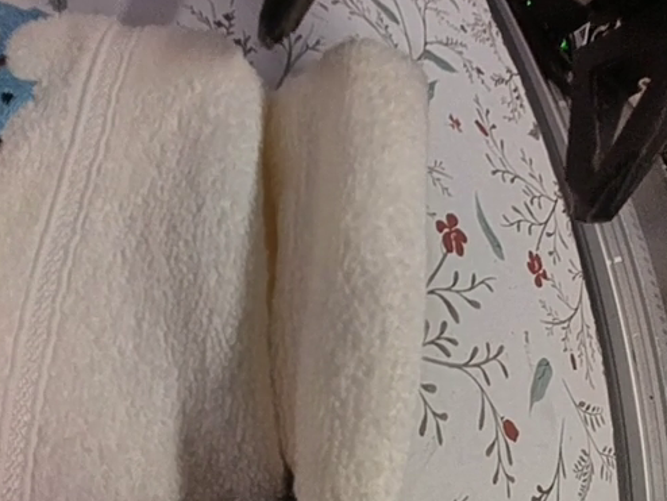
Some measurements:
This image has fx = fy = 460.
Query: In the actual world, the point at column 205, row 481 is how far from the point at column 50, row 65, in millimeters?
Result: 98 mm
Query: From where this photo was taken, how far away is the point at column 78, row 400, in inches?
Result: 2.7 in
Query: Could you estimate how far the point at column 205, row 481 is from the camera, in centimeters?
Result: 7.7 cm
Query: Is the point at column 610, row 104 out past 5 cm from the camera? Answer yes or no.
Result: yes
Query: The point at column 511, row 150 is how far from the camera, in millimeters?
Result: 243 mm
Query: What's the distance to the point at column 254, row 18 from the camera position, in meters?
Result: 0.159 m
